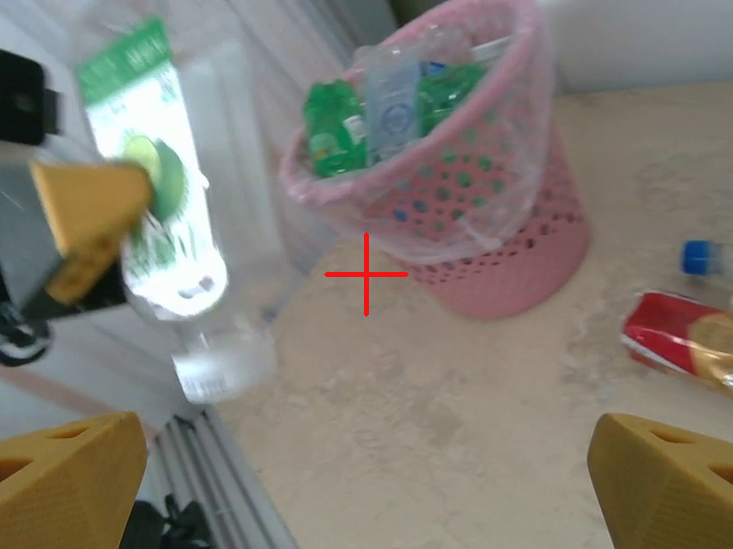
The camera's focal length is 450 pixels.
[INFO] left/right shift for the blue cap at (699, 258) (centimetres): right by 28.1
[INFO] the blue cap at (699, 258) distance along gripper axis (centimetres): 27.9
